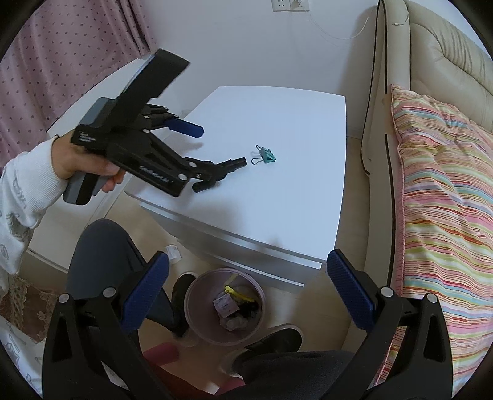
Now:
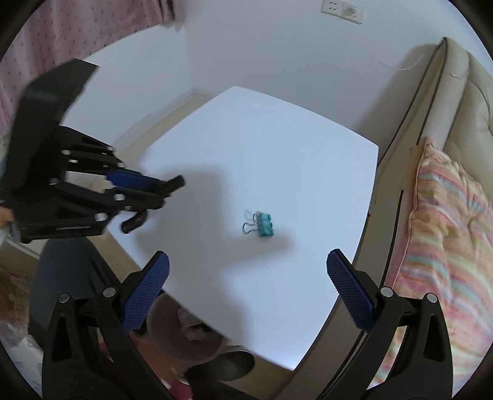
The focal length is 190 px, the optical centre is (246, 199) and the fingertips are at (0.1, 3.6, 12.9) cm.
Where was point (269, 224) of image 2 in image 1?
[270, 155]
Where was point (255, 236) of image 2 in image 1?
[262, 164]
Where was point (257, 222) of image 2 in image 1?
[261, 155]
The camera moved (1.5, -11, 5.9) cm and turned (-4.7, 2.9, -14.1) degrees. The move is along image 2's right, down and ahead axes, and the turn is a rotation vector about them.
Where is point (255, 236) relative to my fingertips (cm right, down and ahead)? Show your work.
Match in image 1: (262, 164)
Lens distortion: small
Corrected for the turn = (262, 164) rotated by (4.7, -2.9, 14.1) degrees = (263, 152)
Disparity in y = 152 - 236 = -84 px
Pixels from centre = 152 - 199 = -47 px
Depth = (focal length * move down - pixels from centre * move ahead) / disparity = (190 * (-11) - (-47) * 5.9) / (-84) = (-2090 - (-277.3)) / (-84) = -1812.7 / (-84) = 21.6 cm
Right of the camera = (x - centre x) * depth / focal length = (255 - 246) * 21.6 / 190 = 1.0 cm
Down from the camera = (y - centre y) * depth / focal length = (236 - 199) * 21.6 / 190 = 4.2 cm
Offset = (right, down, depth) - fingertips = (1.0, 4.2, 21.6) - (0.1, 3.6, 12.9) = (0.9, 0.6, 8.7) cm
Between the fingers? no
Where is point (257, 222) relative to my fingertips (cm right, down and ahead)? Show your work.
Match in image 1: (261, 155)
Lens distortion: small
Corrected for the turn = (261, 155) rotated by (4.7, -2.9, 14.1) degrees = (264, 143)
Disparity in y = 143 - 222 = -79 px
Pixels from centre = 143 - 199 = -56 px
Depth = (focal length * move down - pixels from centre * move ahead) / disparity = (190 * (-11) - (-56) * 5.9) / (-79) = (-2090 - (-330.4)) / (-79) = -1759.6 / (-79) = 22.3 cm
Right of the camera = (x - centre x) * depth / focal length = (257 - 246) * 22.3 / 190 = 1.3 cm
Down from the camera = (y - centre y) * depth / focal length = (222 - 199) * 22.3 / 190 = 2.7 cm
Offset = (right, down, depth) - fingertips = (1.3, 2.7, 22.3) - (0.1, 3.6, 12.9) = (1.2, -0.9, 9.4) cm
Between the fingers? no
